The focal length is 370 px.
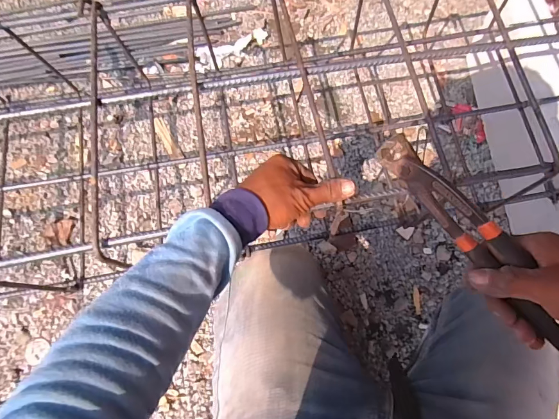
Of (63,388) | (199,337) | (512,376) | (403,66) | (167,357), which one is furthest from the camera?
(403,66)

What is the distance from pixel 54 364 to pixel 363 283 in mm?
619

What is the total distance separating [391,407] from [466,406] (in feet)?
0.279

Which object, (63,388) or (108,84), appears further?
(108,84)

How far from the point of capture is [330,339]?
0.516 metres

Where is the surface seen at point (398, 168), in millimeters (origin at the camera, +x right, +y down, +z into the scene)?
(98, -34, 300)

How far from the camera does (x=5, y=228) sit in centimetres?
82.1

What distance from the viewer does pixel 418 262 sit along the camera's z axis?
29.88 inches

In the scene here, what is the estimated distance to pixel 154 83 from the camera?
90.2 cm

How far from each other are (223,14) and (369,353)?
877 mm

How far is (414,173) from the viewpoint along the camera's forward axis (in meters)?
0.295

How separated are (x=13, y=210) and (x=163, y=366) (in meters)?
0.755

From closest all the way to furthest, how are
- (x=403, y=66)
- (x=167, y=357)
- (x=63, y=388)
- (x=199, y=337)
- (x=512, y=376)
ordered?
(x=63, y=388) → (x=167, y=357) → (x=512, y=376) → (x=199, y=337) → (x=403, y=66)

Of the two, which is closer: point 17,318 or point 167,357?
point 167,357

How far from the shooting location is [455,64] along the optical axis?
87.5 centimetres

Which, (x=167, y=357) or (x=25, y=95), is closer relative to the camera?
(x=167, y=357)

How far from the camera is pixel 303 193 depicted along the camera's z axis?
37.3 centimetres

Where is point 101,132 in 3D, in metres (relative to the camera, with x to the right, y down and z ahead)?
(-0.408, -0.178, 0.863)

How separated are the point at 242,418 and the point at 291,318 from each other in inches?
5.16

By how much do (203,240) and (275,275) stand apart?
270 millimetres

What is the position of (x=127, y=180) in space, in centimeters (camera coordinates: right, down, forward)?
(-33.7, -6.6, 83.8)

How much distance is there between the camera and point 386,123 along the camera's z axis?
0.835 m

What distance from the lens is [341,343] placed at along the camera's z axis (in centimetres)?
52.8
